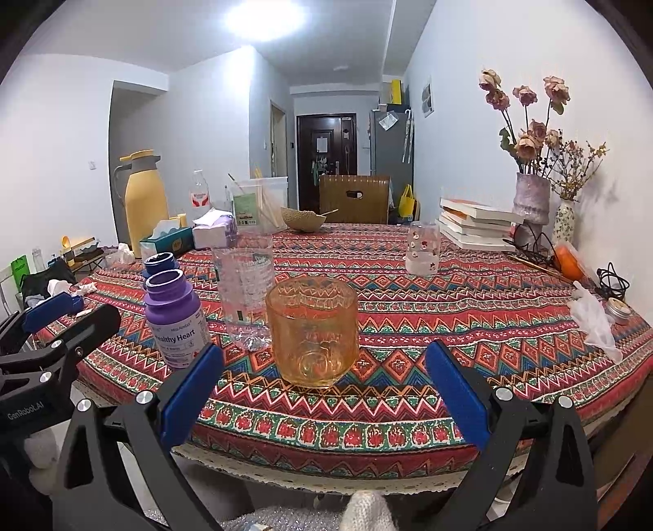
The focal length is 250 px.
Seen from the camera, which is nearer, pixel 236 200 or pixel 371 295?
pixel 371 295

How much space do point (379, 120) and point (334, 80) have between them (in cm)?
183.4

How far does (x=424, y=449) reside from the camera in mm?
142

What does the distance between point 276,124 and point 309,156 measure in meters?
1.093

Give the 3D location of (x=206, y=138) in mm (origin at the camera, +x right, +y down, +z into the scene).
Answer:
(-1458, -1635, 2559)

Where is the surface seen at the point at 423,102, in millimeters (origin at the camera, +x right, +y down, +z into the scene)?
(1018, -1739, 2036)

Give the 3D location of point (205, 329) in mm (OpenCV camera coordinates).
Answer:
(-122, 61, 234)

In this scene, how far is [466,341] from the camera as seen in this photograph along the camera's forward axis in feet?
0.837

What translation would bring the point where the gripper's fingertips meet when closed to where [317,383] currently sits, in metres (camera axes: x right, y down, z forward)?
(-0.007, 0.060, 0.071)

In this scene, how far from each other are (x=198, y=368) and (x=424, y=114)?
2.757m

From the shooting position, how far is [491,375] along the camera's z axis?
0.655 ft

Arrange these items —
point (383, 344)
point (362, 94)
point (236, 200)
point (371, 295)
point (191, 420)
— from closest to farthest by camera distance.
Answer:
point (191, 420), point (383, 344), point (371, 295), point (236, 200), point (362, 94)

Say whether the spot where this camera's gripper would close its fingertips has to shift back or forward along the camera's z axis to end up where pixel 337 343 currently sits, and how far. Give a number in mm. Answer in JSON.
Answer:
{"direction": "forward", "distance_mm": 66}

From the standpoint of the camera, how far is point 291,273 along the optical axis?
18.47 inches

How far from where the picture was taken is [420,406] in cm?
18.2

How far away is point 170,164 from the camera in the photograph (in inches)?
107.63

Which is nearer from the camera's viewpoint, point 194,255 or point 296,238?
point 194,255

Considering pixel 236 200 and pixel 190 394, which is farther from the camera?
pixel 236 200

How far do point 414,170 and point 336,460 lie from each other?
3105 millimetres

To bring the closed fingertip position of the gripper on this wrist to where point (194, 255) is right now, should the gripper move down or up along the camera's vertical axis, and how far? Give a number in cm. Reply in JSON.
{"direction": "up", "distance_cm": 7.5}

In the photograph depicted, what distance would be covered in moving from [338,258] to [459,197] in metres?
1.353

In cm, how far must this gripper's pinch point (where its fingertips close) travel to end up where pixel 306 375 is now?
8.6

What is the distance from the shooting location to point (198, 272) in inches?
18.86

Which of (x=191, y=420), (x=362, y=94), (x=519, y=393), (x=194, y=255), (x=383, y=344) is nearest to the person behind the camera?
(x=191, y=420)

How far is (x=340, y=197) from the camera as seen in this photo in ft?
4.110

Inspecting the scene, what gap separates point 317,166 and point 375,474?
16.314 ft

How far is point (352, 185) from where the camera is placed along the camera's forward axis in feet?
4.053
